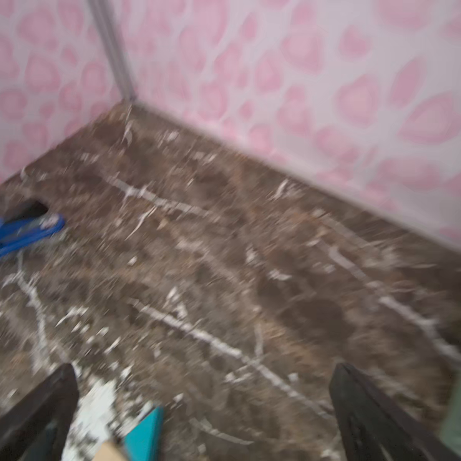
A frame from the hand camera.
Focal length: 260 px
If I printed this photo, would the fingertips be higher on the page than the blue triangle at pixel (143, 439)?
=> yes
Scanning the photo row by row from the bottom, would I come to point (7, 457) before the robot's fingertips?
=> yes
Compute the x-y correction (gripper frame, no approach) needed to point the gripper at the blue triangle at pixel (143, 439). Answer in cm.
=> 6.1 cm left; 19.8 cm down
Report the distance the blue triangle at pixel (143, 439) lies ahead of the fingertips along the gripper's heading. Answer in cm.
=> 8.0 cm
